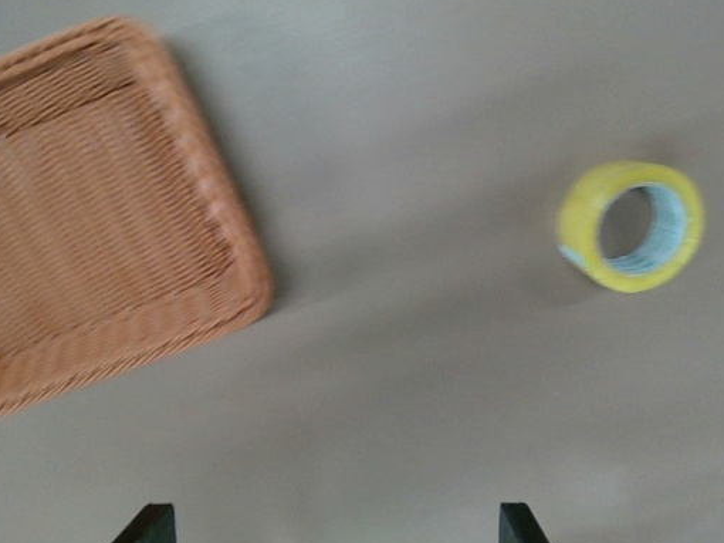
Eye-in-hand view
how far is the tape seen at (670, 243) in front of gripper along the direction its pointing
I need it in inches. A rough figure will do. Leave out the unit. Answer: 13
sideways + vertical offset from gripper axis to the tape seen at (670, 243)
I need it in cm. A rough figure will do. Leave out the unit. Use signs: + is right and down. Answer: (+27, -9)
